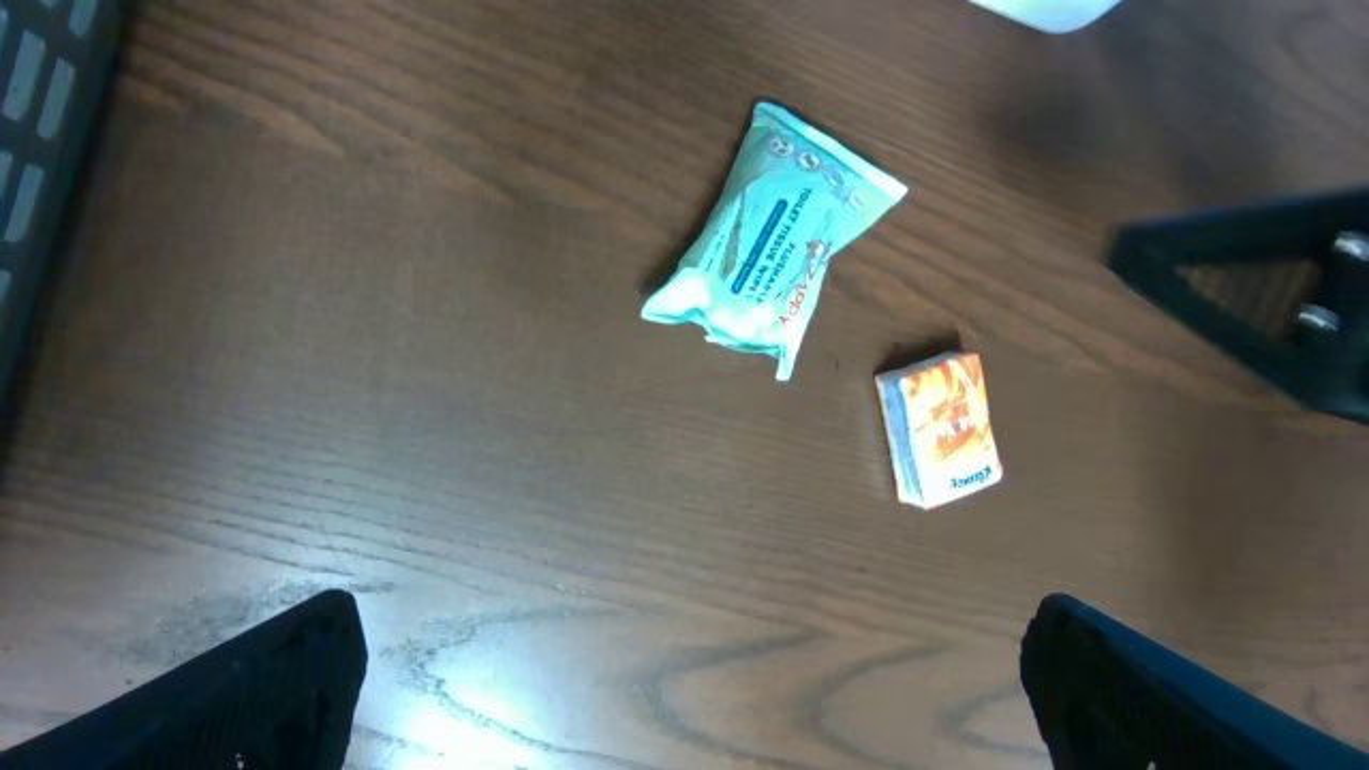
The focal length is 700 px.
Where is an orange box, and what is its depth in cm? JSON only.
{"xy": [933, 396], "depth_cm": 36.2}
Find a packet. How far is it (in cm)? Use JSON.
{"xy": [805, 199], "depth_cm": 32.4}
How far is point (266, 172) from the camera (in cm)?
29.1
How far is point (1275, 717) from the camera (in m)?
0.062
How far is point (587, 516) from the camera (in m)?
0.339
